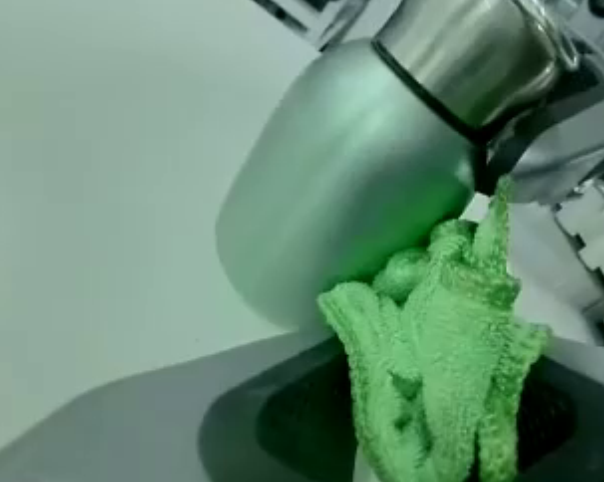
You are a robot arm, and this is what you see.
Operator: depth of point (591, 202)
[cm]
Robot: Close to 267.4 centimeters.
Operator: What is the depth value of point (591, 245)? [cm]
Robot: That's 248.0 centimeters.
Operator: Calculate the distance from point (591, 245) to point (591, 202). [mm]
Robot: My estimate is 694 millimeters.
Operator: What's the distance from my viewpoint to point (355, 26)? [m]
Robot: Roughly 1.409 meters from the viewpoint.
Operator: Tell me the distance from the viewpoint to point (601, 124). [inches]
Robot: Point (601, 124) sits about 2.7 inches away.
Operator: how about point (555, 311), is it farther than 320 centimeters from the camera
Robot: no
